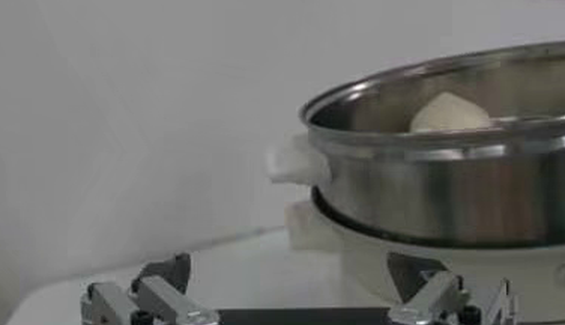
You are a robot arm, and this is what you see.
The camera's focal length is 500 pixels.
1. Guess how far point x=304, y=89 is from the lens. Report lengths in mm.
691 millimeters
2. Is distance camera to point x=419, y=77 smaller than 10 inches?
no
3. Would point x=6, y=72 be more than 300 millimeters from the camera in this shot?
yes
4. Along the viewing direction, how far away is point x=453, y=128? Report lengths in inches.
17.5 inches
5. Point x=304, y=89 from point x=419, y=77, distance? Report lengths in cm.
20.3 centimeters
